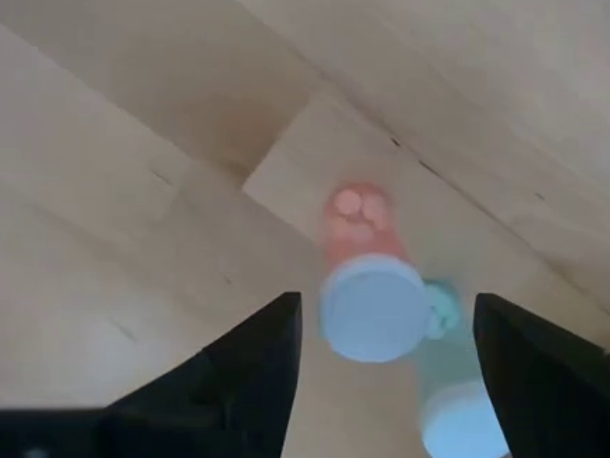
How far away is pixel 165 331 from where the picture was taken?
18.3 centimetres

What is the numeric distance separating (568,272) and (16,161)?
0.20 metres

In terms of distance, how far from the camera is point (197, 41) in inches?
5.42

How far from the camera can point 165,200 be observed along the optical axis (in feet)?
0.52

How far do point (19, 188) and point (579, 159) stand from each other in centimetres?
18.9

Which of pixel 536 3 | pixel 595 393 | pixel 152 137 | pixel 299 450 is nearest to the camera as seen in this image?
pixel 595 393

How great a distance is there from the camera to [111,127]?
0.15 meters

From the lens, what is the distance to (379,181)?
0.15m

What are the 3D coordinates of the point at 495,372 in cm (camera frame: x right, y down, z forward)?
(4.1, 3.1, 9.2)

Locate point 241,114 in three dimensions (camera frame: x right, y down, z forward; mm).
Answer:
(-19, -36, 146)

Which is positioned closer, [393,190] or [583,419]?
[583,419]

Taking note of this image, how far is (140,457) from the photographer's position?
4.0 cm

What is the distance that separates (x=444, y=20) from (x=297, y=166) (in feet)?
0.21

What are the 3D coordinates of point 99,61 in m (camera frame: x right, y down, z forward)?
(-0.061, -0.050, 0.142)

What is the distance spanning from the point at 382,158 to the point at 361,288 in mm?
59

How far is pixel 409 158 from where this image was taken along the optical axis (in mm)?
148

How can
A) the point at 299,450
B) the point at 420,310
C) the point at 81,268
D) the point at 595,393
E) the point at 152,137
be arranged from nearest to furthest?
the point at 595,393 < the point at 420,310 < the point at 152,137 < the point at 81,268 < the point at 299,450

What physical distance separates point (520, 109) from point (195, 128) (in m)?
0.10

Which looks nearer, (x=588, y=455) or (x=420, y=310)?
(x=588, y=455)

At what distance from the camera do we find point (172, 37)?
0.452ft

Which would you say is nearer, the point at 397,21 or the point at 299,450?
the point at 397,21

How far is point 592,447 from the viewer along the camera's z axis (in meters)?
0.06
